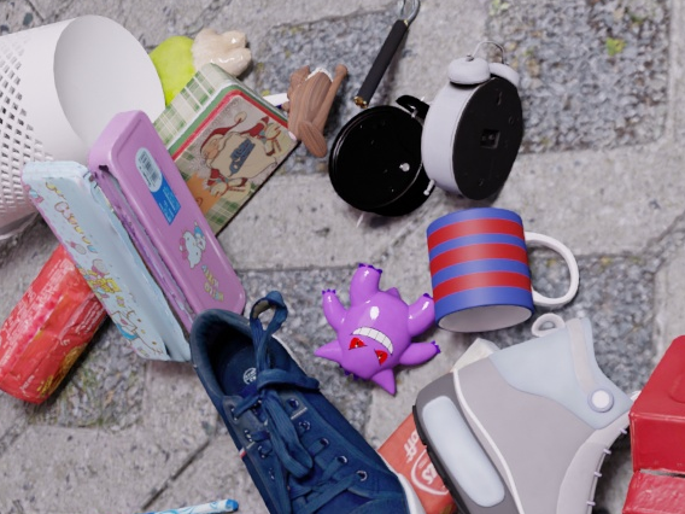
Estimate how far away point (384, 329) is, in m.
0.860
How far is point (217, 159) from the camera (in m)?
0.950
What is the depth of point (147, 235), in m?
0.876
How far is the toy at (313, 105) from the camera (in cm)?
95.4
